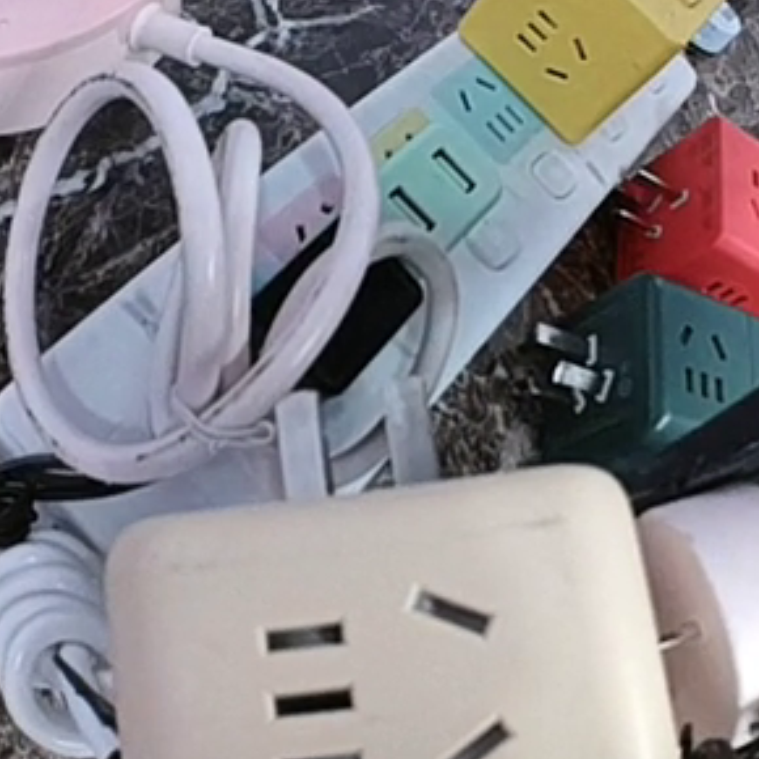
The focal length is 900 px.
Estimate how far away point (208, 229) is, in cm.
14.6
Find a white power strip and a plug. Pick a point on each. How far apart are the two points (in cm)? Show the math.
White power strip: at (522, 189), depth ≈ 27.7 cm
Plug: at (655, 359), depth ≈ 25.4 cm
Gap in the image plane ≈ 6.4 cm
Depth gap = 27.7 − 25.4 = 2.3 cm
Distance = √(gap in the image plane² + depth gap²) = √(6.4² + 2.3²) = 6.8 cm
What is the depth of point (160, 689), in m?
0.078
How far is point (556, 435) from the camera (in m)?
0.284
